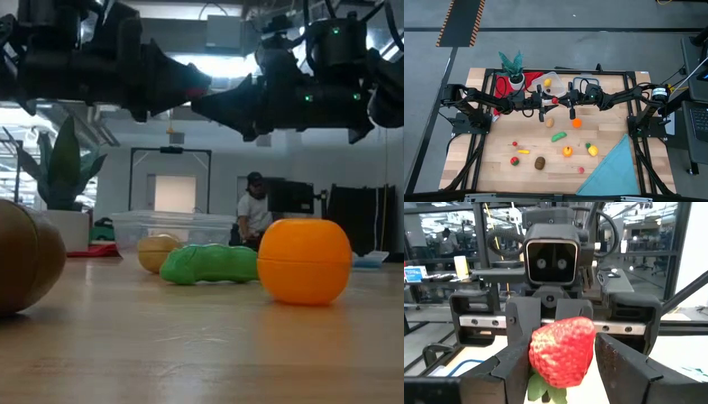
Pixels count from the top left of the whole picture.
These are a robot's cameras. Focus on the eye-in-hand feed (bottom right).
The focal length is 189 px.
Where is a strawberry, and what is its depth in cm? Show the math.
Position in the image: (562, 351)
Edges: (556, 387), (565, 318)
Size in pixels = √((565 - 556)² + (387 - 318)²) = 70 px
Real size ≈ 3.4 cm
Depth = focal length · real size / size in pixels = 189 · 3.4 / 70 = 9.2 cm
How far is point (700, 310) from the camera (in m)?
2.822
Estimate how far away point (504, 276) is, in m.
0.940
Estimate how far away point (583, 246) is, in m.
0.166
